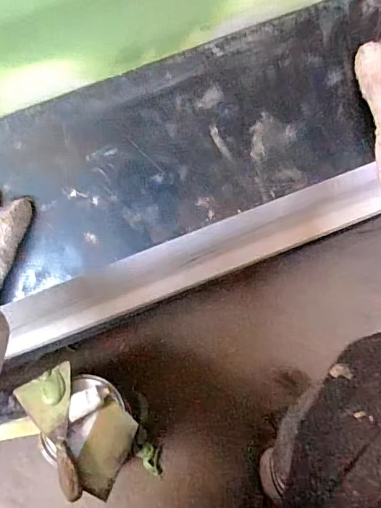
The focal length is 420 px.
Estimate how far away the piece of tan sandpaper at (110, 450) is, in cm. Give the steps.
Edge pixels: (123, 408), (85, 492)
Actual size across the line of sight ≈ 14.5 cm
Apparent size = √((123 - 85)² + (492 - 408)²) = 92 px
Distance from the camera = focal length × actual size / apparent size = 420 × 14.5 / 92 = 66.2 cm
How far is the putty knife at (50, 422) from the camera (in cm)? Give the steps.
Edge pixels: (59, 363), (72, 502)
Actual size across the line of sight ≈ 22.4 cm
Apparent size = √((72 - 59)² + (502 - 363)²) = 140 px
Distance from the camera = focal length × actual size / apparent size = 420 × 22.4 / 140 = 67.2 cm
